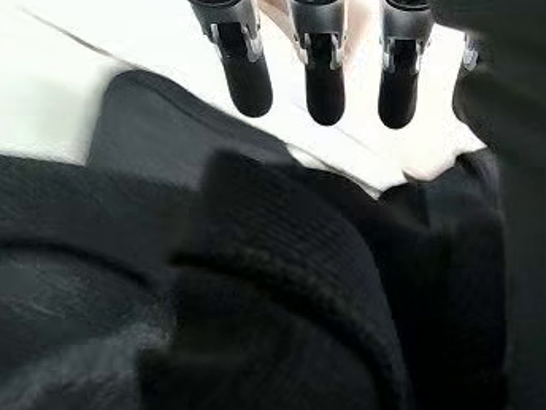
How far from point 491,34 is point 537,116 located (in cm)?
1.1

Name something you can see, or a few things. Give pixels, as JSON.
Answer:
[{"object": "black cloth", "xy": [72, 367]}]

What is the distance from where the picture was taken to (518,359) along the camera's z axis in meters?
0.072

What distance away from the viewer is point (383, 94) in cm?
18.4

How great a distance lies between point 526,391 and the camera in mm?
72

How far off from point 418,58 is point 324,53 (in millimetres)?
32

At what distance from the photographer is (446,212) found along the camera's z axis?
0.375 ft

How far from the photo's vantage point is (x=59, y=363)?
0.251 ft

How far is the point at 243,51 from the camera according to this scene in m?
0.159

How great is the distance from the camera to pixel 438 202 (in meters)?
0.128

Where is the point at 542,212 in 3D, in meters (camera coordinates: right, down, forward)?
(0.033, 0.001, 0.058)

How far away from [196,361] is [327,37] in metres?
0.118

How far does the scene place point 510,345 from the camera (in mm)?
73

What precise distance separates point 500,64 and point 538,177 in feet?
0.046

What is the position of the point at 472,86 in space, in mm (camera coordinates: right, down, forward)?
(25, -15, 60)
